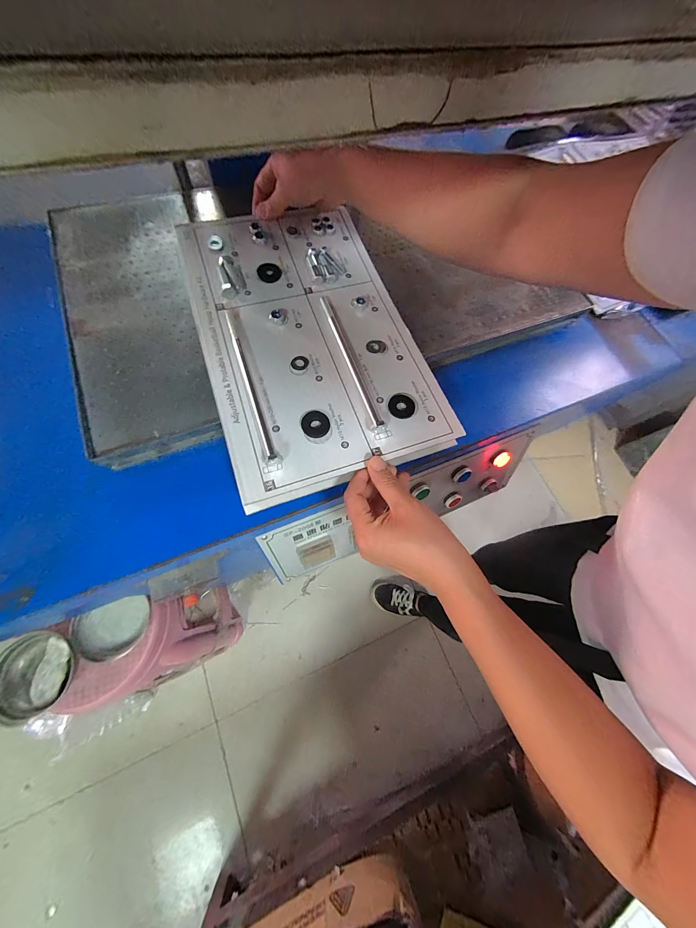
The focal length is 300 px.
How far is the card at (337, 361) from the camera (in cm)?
36.8
